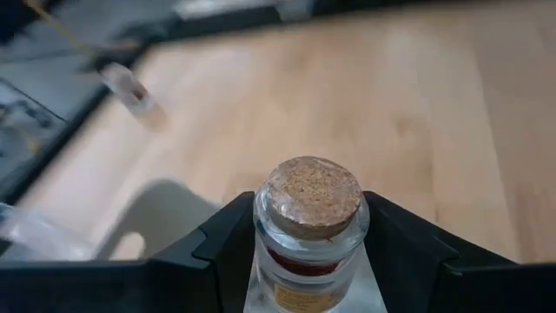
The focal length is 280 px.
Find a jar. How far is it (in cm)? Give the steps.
Location: (311, 208)
Edge pixels: (255, 234), (365, 234)
Span in pixels = 365 - 255 = 110 px
Actual span ≈ 3.4 cm
Distance = focal length × actual span / span in pixels = 280 × 3.4 / 110 = 8.7 cm
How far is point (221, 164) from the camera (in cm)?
31.4
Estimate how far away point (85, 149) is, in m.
0.417
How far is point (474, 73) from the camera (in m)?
0.291
